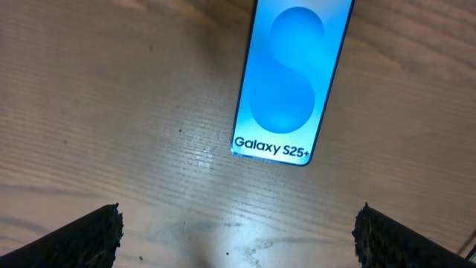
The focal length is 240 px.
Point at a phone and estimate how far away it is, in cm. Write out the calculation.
Location: (298, 29)
Edge pixels: (243, 69), (331, 84)
Apparent size = sqrt((331 - 243)^2 + (84 - 69)^2) = 89 px
True size: about 7.4 cm
Distance from the camera = focal length * true size / apparent size = 240 * 7.4 / 89 = 20.0 cm
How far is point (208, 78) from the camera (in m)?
0.211
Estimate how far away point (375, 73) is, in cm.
20.8
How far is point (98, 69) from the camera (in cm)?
21.0
